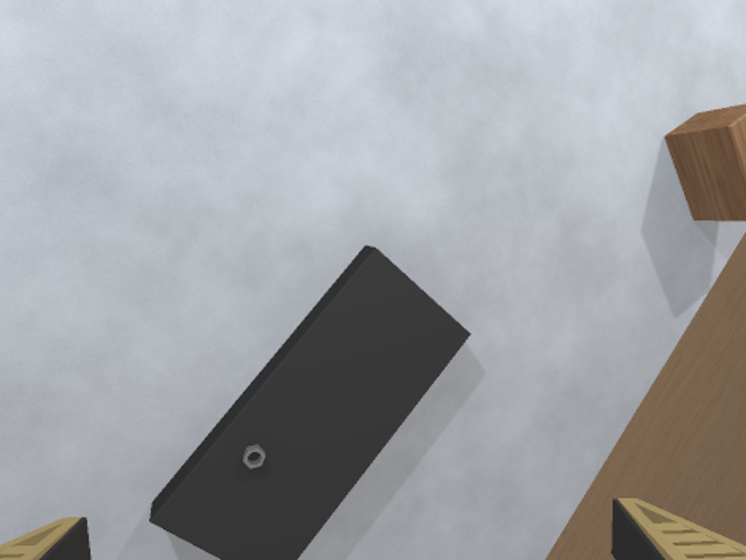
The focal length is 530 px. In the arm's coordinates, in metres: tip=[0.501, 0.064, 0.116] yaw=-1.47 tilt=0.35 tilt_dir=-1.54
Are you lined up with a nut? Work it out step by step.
Nut: at (254, 462)
Going straight down, the gripper lands at: (255, 334)
Offset right in the image ≈ -0.007 m
Offset up in the image ≈ -0.061 m
Image right, in the arm's axes = (cos(yaw), sin(yaw)) = (cos(-1.47), sin(-1.47)) = (0.101, -0.995)
Image up, in the arm's axes = (-sin(yaw), cos(yaw)) = (0.995, 0.101)
Move = offset right × image right + offset up × image up = -0.007 × (0.101, -0.995) + (-0.061) × (0.995, 0.101) = (-0.061, 0.001) m
Target = tip + move = (0.501, 0.064) + (-0.061, 0.001) = (0.440, 0.065) m
Distance to move = √((-0.061)² + 0.001²) = 0.061 m
Lined up (within 0.02 m)? 0.061 ≥ 0.02, so no
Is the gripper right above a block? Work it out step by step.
Block: at (729, 164)
Going straight down, the gripper lands at: (255, 334)
Offset right in the image ≈ 0.294 m
Offset up in the image ≈ 0.088 m
Image right, in the arm's axes = (cos(yaw), sin(yaw)) = (cos(-1.47), sin(-1.47)) = (0.101, -0.995)
Image up, in the arm's axes = (-sin(yaw), cos(yaw)) = (0.995, 0.101)
Move = offset right × image right + offset up × image up = 0.294 × (0.101, -0.995) + 0.088 × (0.995, 0.101) = (0.117, -0.284) m
Target = tip + move = (0.501, 0.064) + (0.117, -0.284) = (0.618, -0.220) m
Distance to move = √(0.117² + (-0.284)²) = 0.307 m
Lined up (within 0.02 m)? 0.307 ≥ 0.02, so no
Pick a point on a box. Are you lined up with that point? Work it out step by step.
Box: at (311, 419)
Going straight down, the gripper lands at: (255, 334)
Offset right in the image ≈ 0.024 m
Offset up in the image ≈ -0.045 m
Image right, in the arm's axes = (cos(yaw), sin(yaw)) = (cos(-1.47), sin(-1.47)) = (0.101, -0.995)
Image up, in the arm's axes = (-sin(yaw), cos(yaw)) = (0.995, 0.101)
Move = offset right × image right + offset up × image up = 0.024 × (0.101, -0.995) + (-0.045) × (0.995, 0.101) = (-0.042, -0.028) m
Target = tip + move = (0.501, 0.064) + (-0.042, -0.028) = (0.459, 0.036) m
Distance to move = √((-0.042)² + (-0.028)²) = 0.050 m
Lined up (within 0.02 m)? 0.050 ≥ 0.02, so no
